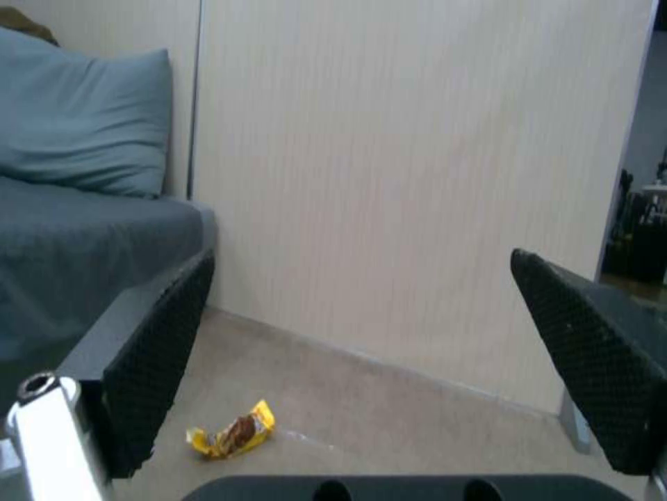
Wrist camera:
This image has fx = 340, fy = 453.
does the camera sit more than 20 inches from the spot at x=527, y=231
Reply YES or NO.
YES
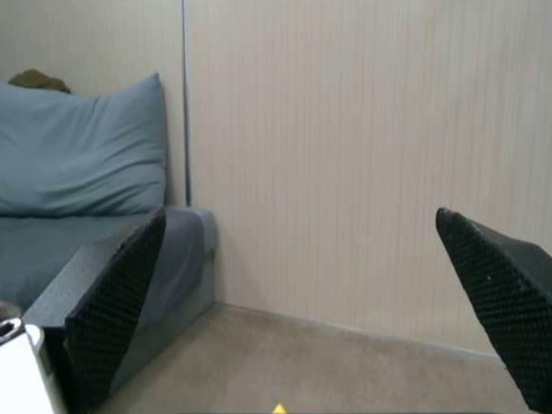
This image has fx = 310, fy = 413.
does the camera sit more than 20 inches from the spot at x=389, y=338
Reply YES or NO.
YES
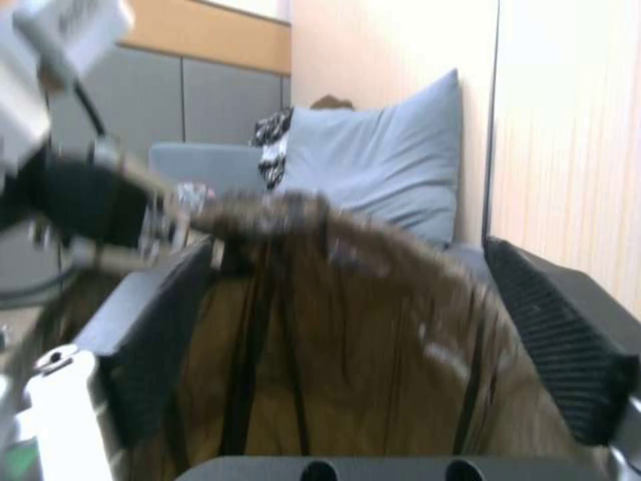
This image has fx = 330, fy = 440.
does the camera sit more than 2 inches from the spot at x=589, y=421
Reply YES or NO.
YES
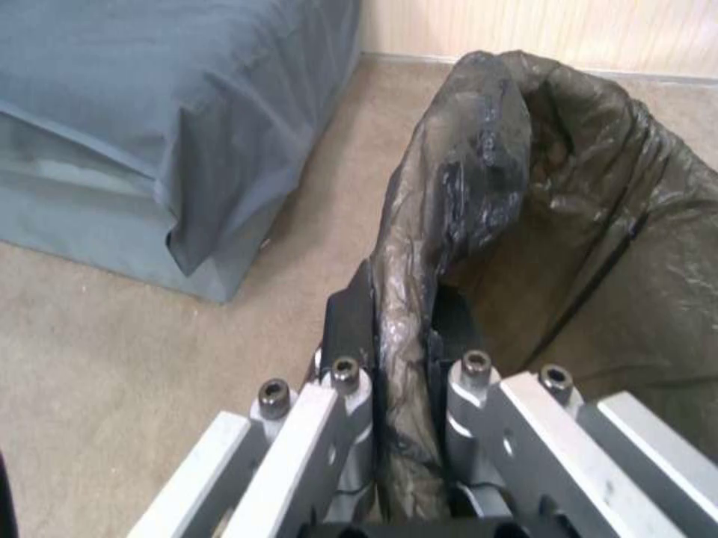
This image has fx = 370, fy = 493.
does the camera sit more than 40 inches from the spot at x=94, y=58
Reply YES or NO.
NO
